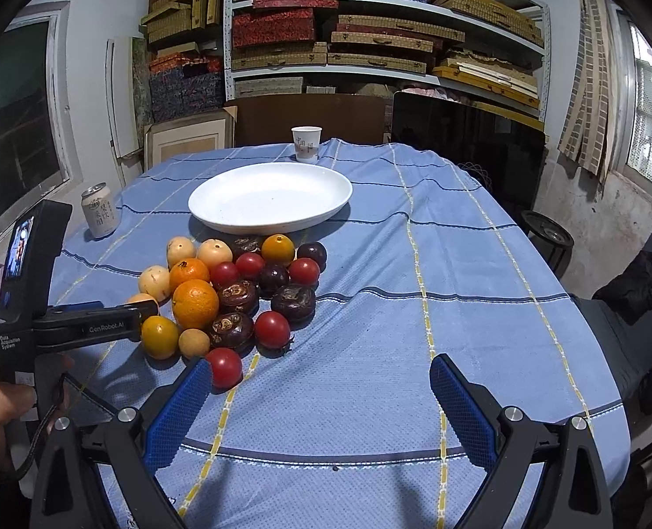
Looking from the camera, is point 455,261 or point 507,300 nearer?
point 507,300

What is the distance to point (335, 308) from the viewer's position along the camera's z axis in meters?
0.253

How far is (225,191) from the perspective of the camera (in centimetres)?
44.7

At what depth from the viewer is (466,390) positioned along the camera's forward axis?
0.075 metres

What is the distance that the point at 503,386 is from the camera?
0.589 feet

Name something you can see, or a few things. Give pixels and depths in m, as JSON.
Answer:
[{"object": "red tomato", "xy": [225, 366], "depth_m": 0.177}, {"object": "blue-clothed worktop", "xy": [408, 333], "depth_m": 0.231}, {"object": "empty white plate", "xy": [270, 196], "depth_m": 0.443}]

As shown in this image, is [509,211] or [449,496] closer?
[449,496]

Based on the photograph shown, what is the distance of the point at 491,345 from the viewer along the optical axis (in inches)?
8.49

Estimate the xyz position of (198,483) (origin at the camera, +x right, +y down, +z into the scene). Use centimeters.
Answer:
(-8.2, 13.9, 11.6)

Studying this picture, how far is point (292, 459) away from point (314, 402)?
4.7 cm

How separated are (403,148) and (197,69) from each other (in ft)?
4.985

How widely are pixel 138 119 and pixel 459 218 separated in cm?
187.0

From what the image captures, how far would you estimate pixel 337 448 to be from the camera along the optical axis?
0.146 m

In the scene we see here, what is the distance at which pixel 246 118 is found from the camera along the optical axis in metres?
1.325

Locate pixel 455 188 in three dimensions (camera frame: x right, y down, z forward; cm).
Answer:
(27.6, -16.5, 51.8)

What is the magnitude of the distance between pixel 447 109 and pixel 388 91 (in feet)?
1.148

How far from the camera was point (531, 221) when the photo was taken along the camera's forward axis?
3.789ft

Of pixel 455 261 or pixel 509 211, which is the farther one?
pixel 509 211
